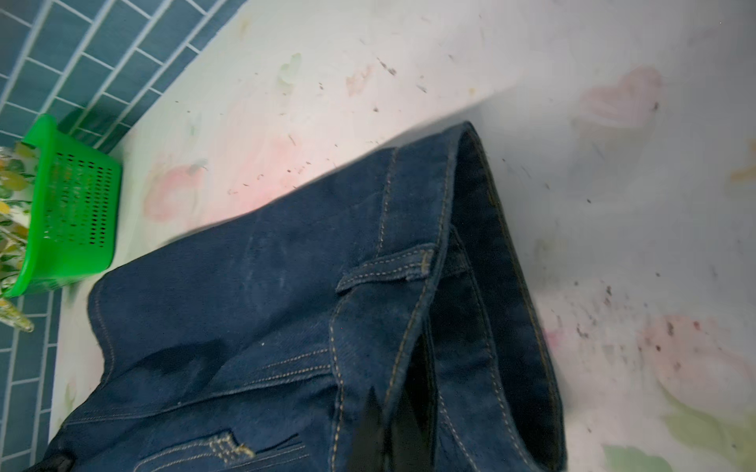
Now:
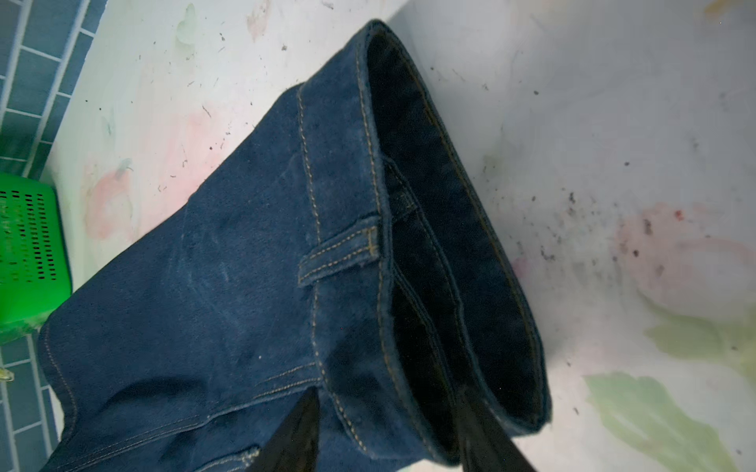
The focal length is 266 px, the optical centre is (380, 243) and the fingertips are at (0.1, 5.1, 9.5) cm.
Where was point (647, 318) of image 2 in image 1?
[663, 405]
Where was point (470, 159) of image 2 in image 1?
[523, 239]
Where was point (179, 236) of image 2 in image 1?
[247, 237]
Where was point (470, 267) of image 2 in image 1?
[506, 326]
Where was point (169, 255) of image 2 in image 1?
[226, 250]
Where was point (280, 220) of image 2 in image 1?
[339, 243]
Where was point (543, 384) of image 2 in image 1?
[562, 439]
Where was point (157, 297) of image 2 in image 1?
[205, 284]
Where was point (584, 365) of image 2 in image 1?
[603, 434]
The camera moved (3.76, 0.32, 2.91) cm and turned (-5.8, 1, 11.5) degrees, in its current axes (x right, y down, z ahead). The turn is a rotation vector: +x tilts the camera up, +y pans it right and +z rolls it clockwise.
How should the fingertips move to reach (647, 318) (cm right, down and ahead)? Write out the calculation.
Same point in image 1: (663, 405)
Lens distortion: small
Corrected for the turn = (663, 405) rotated by (5.8, -1, -11.5) degrees = (664, 314)
Shift in x = 664 - 647 = 17 px
Pixels from centre = 664 - 380 = 284 px
Depth = (focal length · move right - pixels from centre · move ahead) / shift = (266 · 3.76 - 284 · 2.91) / 17 = (1000.16 - 826.44) / 17 = 173.72 / 17 = 10.2 cm
Right of the camera ≈ 10.3 cm
Down from the camera ≈ 2.7 cm
From the fingertips = (right, down, depth) - fingertips = (10.3, 2.7, 10.2) - (0.1, 5.1, 9.5) = (10.2, -2.4, 0.7) cm
Is that point where the fingertips would close? no
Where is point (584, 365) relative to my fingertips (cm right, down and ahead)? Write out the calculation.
Same point in image 1: (603, 434)
Lens distortion: small
Corrected for the turn = (603, 434) rotated by (5.8, -1, -11.5) degrees = (612, 350)
Shift in x = 612 - 584 = 28 px
Pixels from centre = 612 - 380 = 232 px
Depth = (focal length · move right - pixels from centre · move ahead) / shift = (266 · 3.76 - 232 · 2.91) / 28 = (1000.16 - 675.12) / 28 = 325.04 / 28 = 11.6 cm
Right of the camera ≈ 8.9 cm
Down from the camera ≈ 5.0 cm
From the fingertips = (right, down, depth) - fingertips = (8.9, 5.0, 11.6) - (0.1, 5.1, 9.5) = (8.8, -0.1, 2.1) cm
Is that point where the fingertips would close? no
